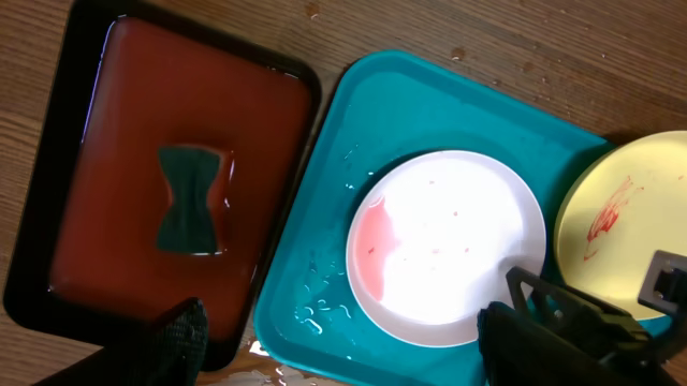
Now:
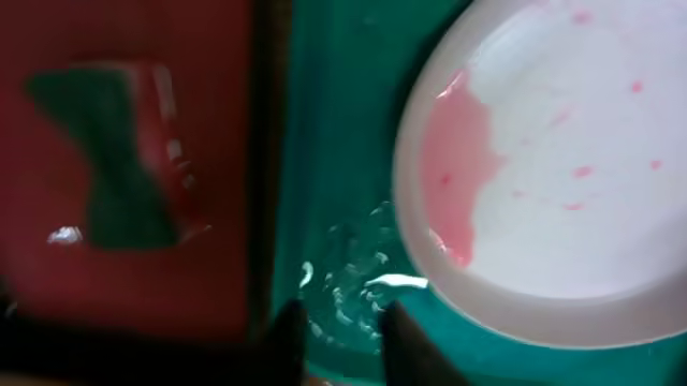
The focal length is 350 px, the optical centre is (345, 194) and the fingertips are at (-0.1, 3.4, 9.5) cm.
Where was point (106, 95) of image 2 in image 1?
[209, 165]
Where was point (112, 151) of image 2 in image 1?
[197, 196]
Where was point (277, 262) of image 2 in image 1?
[268, 276]
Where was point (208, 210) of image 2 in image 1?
[232, 240]
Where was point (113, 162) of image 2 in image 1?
[194, 202]
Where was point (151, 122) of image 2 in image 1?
[221, 185]
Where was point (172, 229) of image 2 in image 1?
[215, 246]
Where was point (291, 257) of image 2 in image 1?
[276, 275]
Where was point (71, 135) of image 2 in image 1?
[174, 181]
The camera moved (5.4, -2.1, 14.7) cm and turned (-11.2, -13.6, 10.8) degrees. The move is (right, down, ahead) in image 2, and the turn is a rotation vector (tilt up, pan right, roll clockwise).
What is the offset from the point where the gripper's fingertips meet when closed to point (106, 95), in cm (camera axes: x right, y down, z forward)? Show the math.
In image 1: (209, 165)
Lens distortion: small
With the camera's turn undone = (209, 165) rotated by (11.2, 13.6, -10.8) degrees = (286, 116)
Shift in x = 286 − 106 = 180 px
Pixels from centre = 286 − 345 = -59 px
Depth = (focal length × move right − pixels from centre × move ahead) / shift = (350 × 5.4 − (-59) × 14.7) / 180 = (1890 − (-867.3)) / 180 = 2757.3 / 180 = 15.3 cm
Right of the camera ≈ -10.6 cm
Down from the camera ≈ -4.4 cm
From the fingertips = (right, down, depth) − fingertips = (-10.6, -4.4, 15.3) − (-0.1, 3.4, 9.5) = (-10.5, -7.8, 5.8) cm
Is that point where the fingertips would close? no
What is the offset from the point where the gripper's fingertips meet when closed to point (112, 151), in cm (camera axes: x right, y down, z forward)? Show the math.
In image 1: (197, 196)
Lens distortion: small
With the camera's turn undone = (197, 196) rotated by (11.2, 13.6, -10.8) degrees = (283, 148)
Shift in x = 283 − 112 = 171 px
Pixels from centre = 283 − 345 = -62 px
Depth = (focal length × move right − pixels from centre × move ahead) / shift = (350 × 5.4 − (-62) × 14.7) / 171 = (1890 − (-911.4)) / 171 = 2801.4 / 171 = 16.4 cm
Right of the camera ≈ -11.1 cm
Down from the camera ≈ -2.0 cm
From the fingertips = (right, down, depth) − fingertips = (-11.1, -2.0, 16.4) − (-0.1, 3.4, 9.5) = (-11.0, -5.4, 6.9) cm
Is that point where the fingertips would close? no
